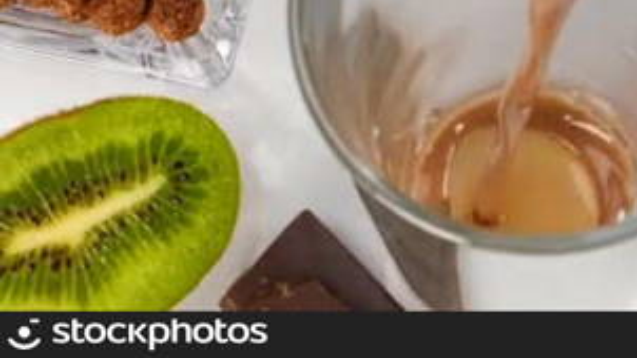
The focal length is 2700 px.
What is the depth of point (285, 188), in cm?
59.6
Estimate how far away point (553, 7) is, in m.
0.506
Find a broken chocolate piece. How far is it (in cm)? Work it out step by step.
Position in the image: (306, 268)
Opposite edges: (245, 272), (384, 289)
Span in pixels = sqrt((384 - 245)^2 + (289 - 272)^2) = 140 px
Real span ≈ 3.0 cm
Distance from the camera = focal length * real span / span in pixels = 2700 * 3.0 / 140 = 57.9 cm
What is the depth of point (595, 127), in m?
0.569
